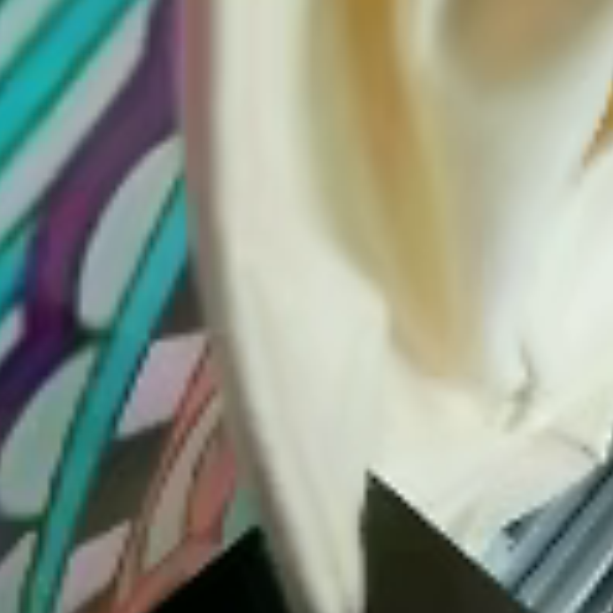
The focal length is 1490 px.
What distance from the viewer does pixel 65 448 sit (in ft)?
0.753

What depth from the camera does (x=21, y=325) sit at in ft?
0.658

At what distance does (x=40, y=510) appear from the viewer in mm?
235

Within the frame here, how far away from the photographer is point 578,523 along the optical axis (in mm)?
569

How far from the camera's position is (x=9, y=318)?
0.647ft

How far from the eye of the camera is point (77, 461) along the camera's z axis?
23.5 centimetres
